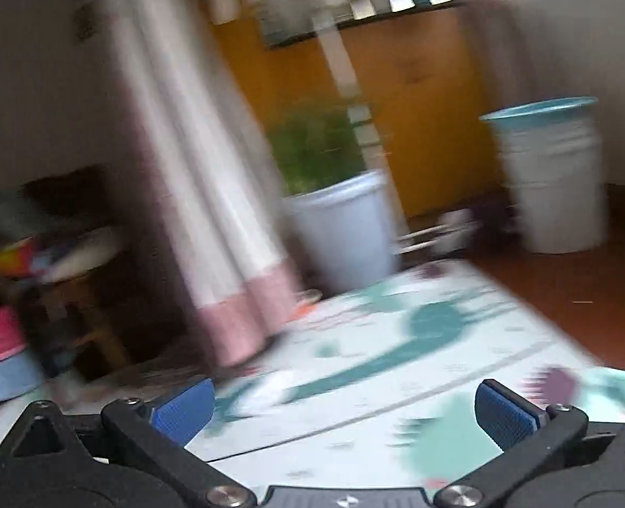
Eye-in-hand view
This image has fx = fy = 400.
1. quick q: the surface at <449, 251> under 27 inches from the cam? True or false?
false
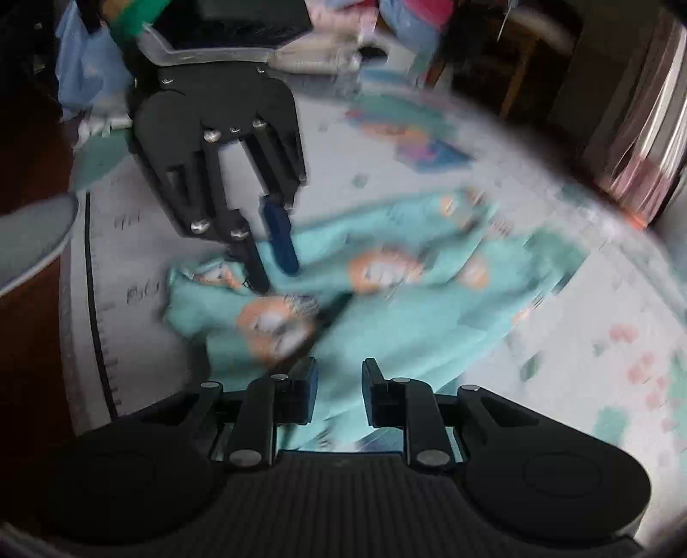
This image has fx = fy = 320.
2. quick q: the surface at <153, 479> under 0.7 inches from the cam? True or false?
false
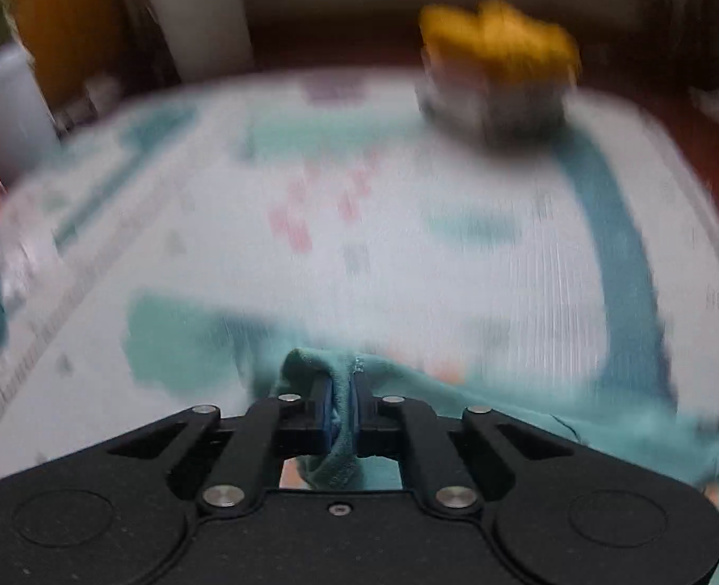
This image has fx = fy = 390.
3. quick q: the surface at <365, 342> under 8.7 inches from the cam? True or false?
false
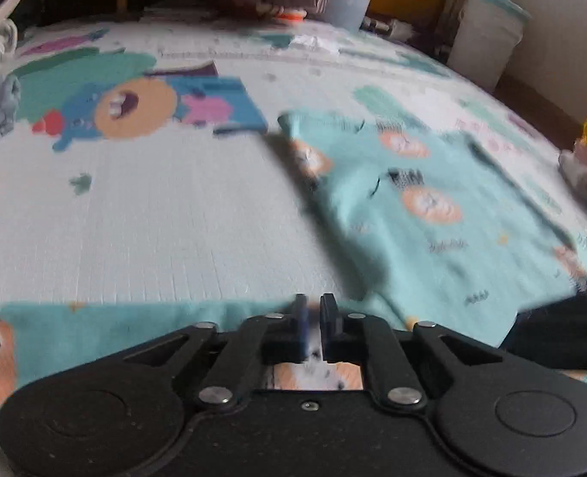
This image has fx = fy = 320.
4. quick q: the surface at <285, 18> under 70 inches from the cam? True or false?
true
